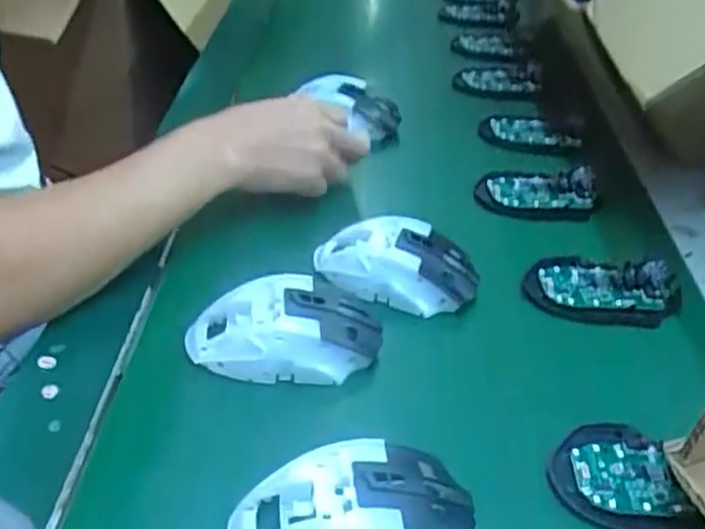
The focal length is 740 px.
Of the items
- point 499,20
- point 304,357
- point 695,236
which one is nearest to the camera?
point 304,357

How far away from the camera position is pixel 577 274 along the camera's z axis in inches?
21.18

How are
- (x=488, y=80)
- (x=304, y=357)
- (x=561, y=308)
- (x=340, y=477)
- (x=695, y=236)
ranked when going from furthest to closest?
(x=488, y=80) > (x=695, y=236) > (x=561, y=308) > (x=304, y=357) > (x=340, y=477)

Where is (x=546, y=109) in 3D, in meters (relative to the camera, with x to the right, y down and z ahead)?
(0.194, -0.155, 0.728)

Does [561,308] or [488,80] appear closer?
[561,308]

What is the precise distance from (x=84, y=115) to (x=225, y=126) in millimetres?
614

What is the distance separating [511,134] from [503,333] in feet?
0.93

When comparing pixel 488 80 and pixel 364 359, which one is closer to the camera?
pixel 364 359

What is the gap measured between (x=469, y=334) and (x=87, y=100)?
2.418 ft

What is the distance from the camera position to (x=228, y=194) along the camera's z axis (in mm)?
552

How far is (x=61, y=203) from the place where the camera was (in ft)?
1.50

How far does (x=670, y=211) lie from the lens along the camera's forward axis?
0.64 meters

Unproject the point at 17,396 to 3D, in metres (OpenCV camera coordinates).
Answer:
(-0.288, 0.114, 0.656)

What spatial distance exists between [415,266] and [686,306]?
202mm

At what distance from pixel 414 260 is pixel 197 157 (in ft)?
0.56

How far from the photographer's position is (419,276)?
0.50 meters

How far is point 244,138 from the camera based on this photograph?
530 millimetres

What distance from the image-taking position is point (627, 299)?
0.53m

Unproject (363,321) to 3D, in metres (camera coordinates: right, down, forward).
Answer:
(0.007, 0.036, 0.465)

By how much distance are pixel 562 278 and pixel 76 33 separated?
0.74 m

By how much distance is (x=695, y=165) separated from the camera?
2.234 feet

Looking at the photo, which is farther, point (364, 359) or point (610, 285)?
point (610, 285)

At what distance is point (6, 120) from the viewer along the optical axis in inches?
25.69
